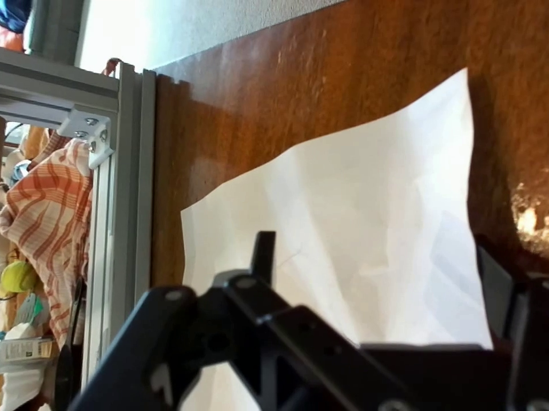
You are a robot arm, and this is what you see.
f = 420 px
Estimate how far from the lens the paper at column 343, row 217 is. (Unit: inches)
Somewhere near 8.8in.
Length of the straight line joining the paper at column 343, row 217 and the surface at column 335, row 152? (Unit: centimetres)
Roughly 3.8cm.
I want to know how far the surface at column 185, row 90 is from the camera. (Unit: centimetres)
Around 41.5cm.
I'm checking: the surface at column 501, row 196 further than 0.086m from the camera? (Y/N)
Y
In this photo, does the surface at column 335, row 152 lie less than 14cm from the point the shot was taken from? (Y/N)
N
